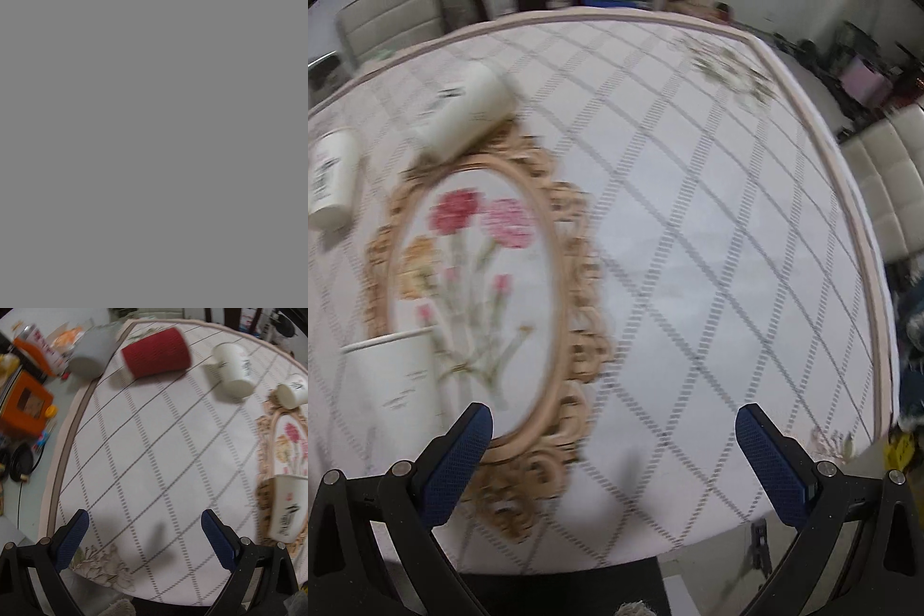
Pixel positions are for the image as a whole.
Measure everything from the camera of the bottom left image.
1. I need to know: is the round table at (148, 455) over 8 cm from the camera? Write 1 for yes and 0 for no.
1
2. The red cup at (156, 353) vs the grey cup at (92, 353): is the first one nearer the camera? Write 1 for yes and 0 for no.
1
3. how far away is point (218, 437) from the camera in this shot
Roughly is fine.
20 cm
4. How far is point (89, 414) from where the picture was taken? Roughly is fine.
24 cm
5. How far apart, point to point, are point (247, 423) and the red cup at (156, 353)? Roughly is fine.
18 cm
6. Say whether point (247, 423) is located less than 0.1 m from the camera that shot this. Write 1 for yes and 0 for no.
0
